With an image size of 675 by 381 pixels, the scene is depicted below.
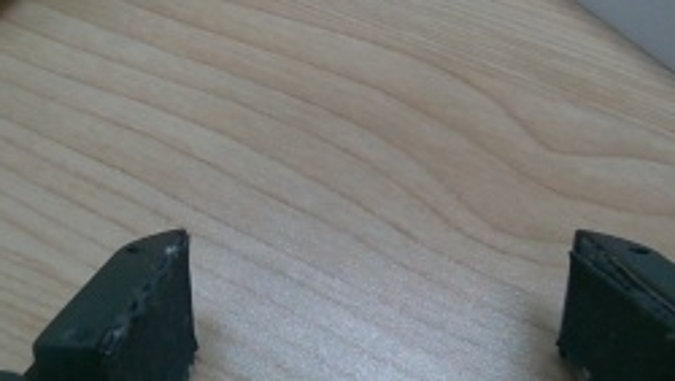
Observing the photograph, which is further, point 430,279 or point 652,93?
point 652,93

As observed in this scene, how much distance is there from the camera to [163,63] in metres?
0.14

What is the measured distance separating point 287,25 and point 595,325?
0.10m

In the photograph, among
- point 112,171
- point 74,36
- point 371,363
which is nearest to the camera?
point 371,363

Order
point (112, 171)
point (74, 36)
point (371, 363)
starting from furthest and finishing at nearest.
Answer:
point (74, 36) → point (112, 171) → point (371, 363)

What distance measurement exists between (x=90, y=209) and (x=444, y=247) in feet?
0.24

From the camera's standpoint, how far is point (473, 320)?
11.0cm

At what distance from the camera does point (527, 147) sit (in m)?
0.13

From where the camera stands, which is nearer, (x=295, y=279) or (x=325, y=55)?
(x=295, y=279)

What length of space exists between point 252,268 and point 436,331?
37 millimetres

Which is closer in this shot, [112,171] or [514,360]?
[514,360]

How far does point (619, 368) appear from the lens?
76 millimetres

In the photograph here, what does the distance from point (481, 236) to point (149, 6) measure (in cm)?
10.3

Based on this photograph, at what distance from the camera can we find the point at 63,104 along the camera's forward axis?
13.7 centimetres

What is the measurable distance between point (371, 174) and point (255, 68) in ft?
0.13

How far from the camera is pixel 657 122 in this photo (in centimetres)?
13.6

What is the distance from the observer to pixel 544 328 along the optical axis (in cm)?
10.9

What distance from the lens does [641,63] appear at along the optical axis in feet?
0.48

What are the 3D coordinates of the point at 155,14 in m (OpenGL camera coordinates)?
(-0.047, 0.045, -0.154)

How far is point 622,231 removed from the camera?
0.12m

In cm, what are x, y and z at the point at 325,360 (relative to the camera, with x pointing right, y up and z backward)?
(-0.2, -3.1, -10.5)

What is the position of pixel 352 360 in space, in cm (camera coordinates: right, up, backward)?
(0.3, -3.1, -10.5)
